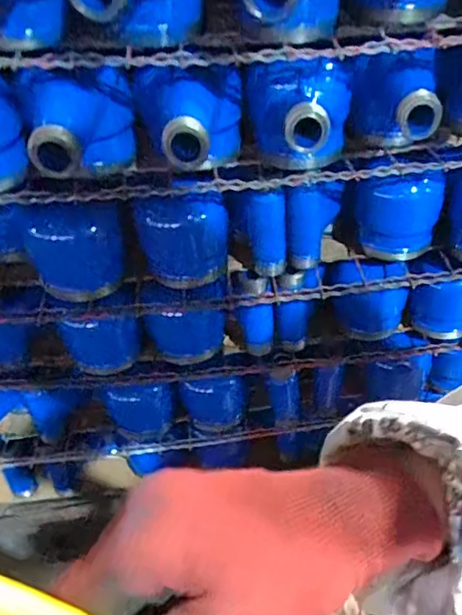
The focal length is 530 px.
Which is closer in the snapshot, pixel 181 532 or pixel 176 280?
pixel 181 532

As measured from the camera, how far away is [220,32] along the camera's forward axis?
1.351ft

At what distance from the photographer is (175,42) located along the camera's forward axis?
15.64 inches

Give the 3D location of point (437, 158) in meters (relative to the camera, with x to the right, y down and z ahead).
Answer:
(0.188, -0.133, 0.486)

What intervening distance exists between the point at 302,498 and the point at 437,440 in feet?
0.18

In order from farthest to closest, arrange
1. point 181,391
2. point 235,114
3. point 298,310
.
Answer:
point 181,391 → point 298,310 → point 235,114

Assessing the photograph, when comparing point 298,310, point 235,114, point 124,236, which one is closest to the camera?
point 235,114

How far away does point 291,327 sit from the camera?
1.894 feet

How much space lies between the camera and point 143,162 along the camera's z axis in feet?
1.68

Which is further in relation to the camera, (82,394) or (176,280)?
(82,394)

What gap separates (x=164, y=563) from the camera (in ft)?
0.55

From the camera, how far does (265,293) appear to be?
0.54m

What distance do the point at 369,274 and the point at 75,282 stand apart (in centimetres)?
29.6

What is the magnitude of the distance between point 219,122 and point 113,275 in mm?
173

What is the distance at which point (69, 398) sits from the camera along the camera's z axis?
608 millimetres

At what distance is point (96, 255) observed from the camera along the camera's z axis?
0.52 m

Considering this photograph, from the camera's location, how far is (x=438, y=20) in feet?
1.39

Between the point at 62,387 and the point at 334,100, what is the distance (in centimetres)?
39.9

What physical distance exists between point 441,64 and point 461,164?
0.09 meters

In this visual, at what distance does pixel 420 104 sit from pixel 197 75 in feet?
0.54

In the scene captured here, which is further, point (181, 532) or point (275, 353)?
point (275, 353)

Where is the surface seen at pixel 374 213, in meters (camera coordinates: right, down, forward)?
(0.139, -0.088, 0.514)

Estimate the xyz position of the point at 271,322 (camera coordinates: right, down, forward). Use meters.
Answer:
(0.044, 0.018, 0.572)
